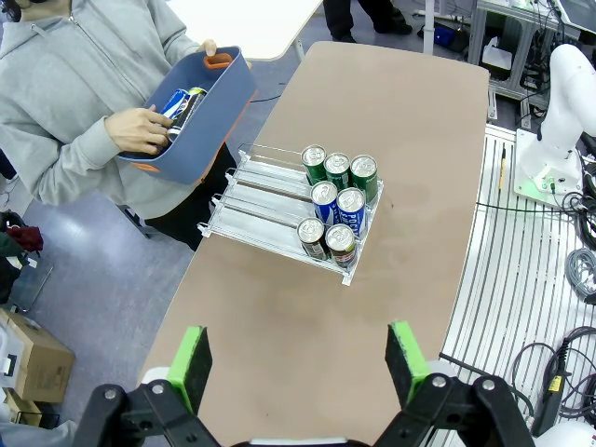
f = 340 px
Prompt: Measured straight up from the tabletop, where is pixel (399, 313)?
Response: approximately 0.0 centimetres

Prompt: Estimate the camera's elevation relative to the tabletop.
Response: approximately 67.8 centimetres

